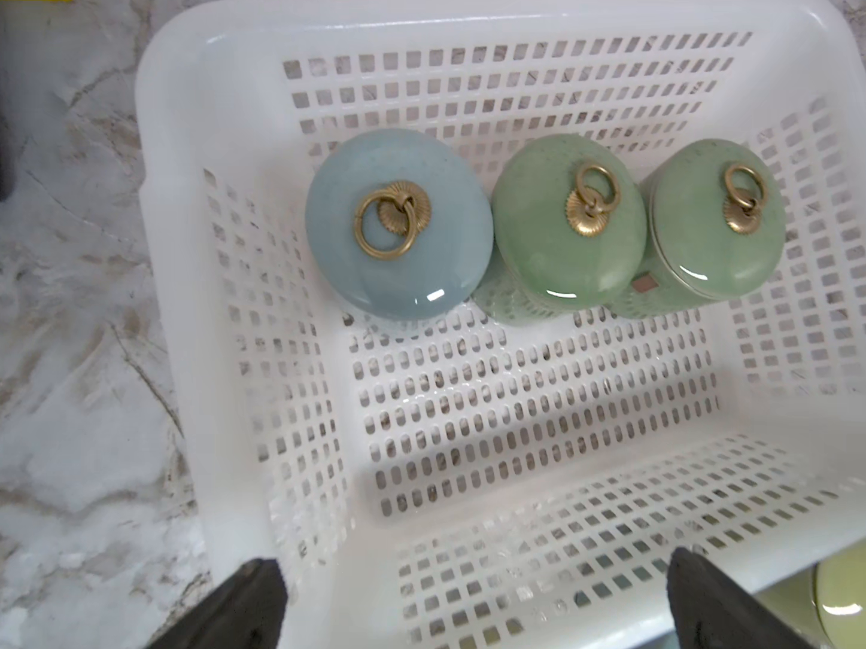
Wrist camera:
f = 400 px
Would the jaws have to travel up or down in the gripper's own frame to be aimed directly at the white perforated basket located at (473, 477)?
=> down
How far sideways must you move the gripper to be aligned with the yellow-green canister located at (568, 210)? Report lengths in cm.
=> right: 4.1 cm
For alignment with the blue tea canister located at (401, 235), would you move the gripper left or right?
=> left
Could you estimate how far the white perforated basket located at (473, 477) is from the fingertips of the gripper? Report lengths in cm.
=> approximately 16.2 cm
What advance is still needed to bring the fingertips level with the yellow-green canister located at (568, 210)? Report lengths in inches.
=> approximately 4.8 in
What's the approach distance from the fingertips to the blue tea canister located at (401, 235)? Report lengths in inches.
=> approximately 3.9 in
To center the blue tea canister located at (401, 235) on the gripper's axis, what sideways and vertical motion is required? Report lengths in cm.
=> left: 3.0 cm / up: 5.2 cm
